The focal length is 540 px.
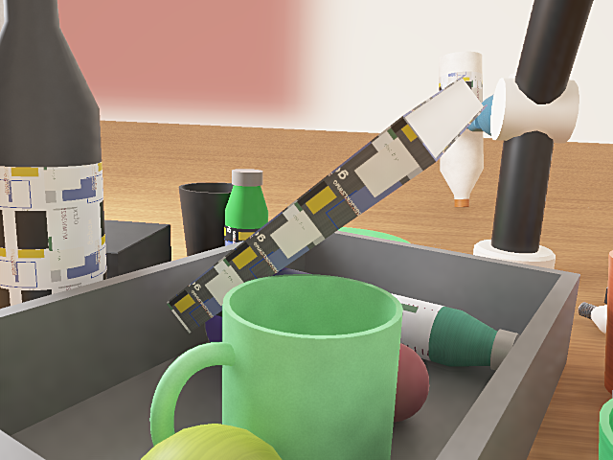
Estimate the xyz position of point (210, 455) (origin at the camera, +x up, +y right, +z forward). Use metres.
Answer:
(-0.079, -0.034, 0.187)

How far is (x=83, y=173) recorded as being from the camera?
0.35 m

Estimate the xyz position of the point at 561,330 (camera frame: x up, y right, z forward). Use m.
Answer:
(-0.068, 0.173, 0.363)

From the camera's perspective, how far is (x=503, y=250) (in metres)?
0.64

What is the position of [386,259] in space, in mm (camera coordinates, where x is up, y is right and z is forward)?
(-27, 74, 495)

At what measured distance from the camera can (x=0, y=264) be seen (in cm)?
34.3

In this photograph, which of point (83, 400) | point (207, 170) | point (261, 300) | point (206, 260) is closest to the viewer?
point (261, 300)

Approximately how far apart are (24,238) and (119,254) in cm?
10.6

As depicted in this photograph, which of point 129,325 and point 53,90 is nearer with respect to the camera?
point 53,90

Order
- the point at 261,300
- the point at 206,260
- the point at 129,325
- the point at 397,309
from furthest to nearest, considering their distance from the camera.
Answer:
the point at 206,260 → the point at 129,325 → the point at 261,300 → the point at 397,309

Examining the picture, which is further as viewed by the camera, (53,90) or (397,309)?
(53,90)

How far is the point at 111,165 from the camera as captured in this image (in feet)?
5.31

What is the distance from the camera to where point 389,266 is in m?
0.49

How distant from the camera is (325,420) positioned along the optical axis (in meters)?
0.23

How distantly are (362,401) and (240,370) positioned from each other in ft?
0.18

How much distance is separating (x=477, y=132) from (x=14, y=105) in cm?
93.5

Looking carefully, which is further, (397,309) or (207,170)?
(207,170)

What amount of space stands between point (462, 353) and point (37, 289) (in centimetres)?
29.5

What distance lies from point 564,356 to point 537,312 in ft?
0.35

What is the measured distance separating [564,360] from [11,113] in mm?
426

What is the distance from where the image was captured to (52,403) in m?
0.33

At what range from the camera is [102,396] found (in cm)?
35.1

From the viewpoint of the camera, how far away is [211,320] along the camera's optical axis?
0.38 metres
